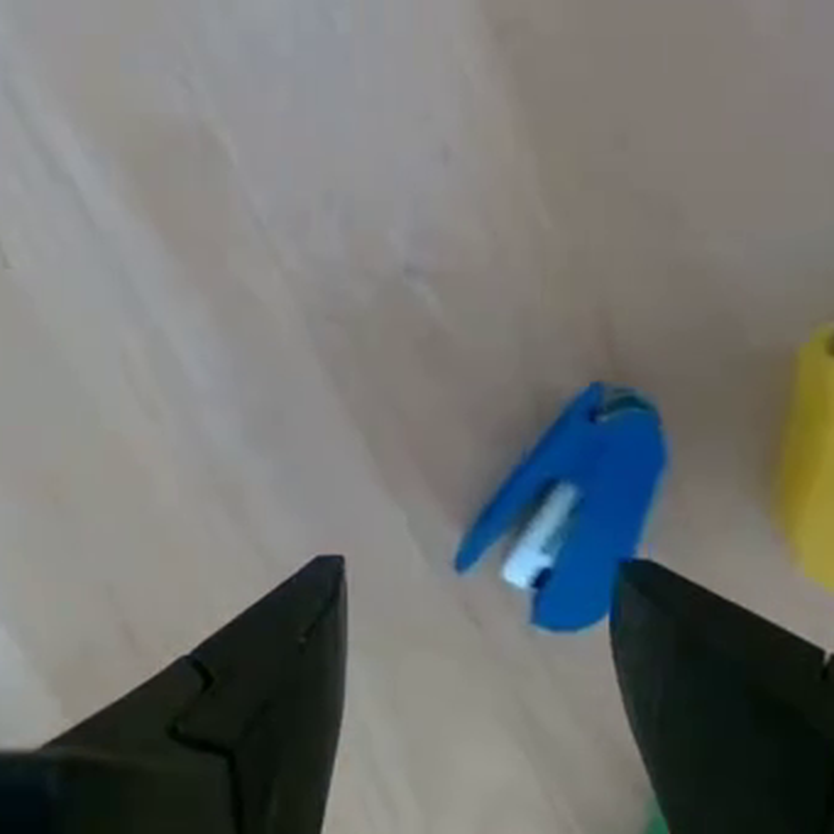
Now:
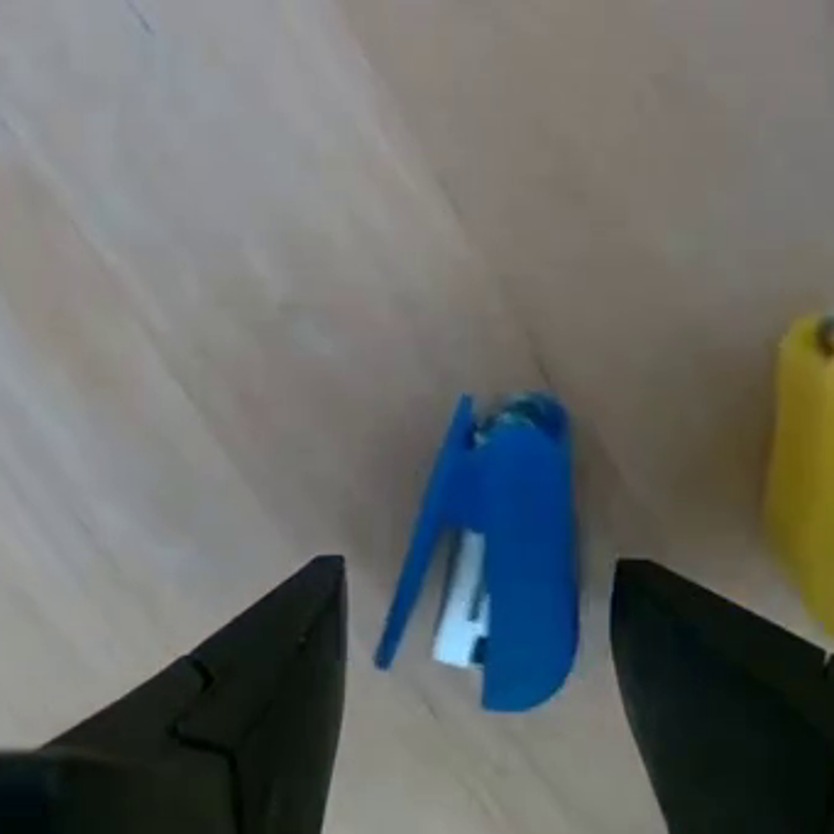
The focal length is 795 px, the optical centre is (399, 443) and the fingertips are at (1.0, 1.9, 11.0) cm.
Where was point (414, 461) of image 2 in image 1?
[502, 413]
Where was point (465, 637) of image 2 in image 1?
[532, 565]
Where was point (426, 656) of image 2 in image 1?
[493, 573]
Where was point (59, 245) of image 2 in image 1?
[224, 204]
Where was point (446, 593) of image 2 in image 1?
[524, 527]
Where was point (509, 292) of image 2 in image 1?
[592, 280]
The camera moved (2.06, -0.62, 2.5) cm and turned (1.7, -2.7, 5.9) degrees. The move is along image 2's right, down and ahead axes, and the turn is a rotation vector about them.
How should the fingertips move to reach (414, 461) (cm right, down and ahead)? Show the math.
In image 1: (502, 413)
Lens distortion: small
Without the rotation = (502, 413) rotated by (-1.7, 2.7, -5.9) degrees = (538, 424)
Disparity in x = 538 - 414 = 124 px
Pixels from centre = 538 - 399 = 139 px
Depth = (focal length * move right - pixels from centre * move ahead) / disparity = (795 * 2.06 - 139 * 2.5) / 124 = (1637.7 - 347.5) / 124 = 1290.2 / 124 = 10.4 cm
Right of the camera = (x - centre x) * depth / focal length = (414 - 399) * 10.4 / 795 = 0.2 cm
Down from the camera = (y - centre y) * depth / focal length = (461 - 443) * 10.4 / 795 = 0.2 cm
From the fingertips = (right, down, depth) - fingertips = (0.2, 0.2, 10.4) - (1.0, 1.9, 11.0) = (-0.8, -1.7, -0.6) cm
Would the fingertips close on that exact spot? maybe
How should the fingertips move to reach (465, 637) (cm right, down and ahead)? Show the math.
In image 1: (532, 565)
Lens distortion: small
Without the rotation = (532, 565) rotated by (-1.7, 2.7, -5.9) degrees = (585, 574)
Disparity in x = 585 - 465 = 120 px
Pixels from centre = 585 - 399 = 186 px
Depth = (focal length * move right - pixels from centre * move ahead) / disparity = (795 * 2.06 - 186 * 2.5) / 120 = (1637.7 - 465) / 120 = 1172.7 / 120 = 9.8 cm
Right of the camera = (x - centre x) * depth / focal length = (465 - 399) * 9.8 / 795 = 0.8 cm
Down from the camera = (y - centre y) * depth / focal length = (637 - 443) * 9.8 / 795 = 2.4 cm
From the fingertips = (right, down, depth) - fingertips = (0.8, 2.4, 9.8) - (1.0, 1.9, 11.0) = (-0.2, 0.5, -1.2) cm
Would the fingertips close on that exact spot? yes
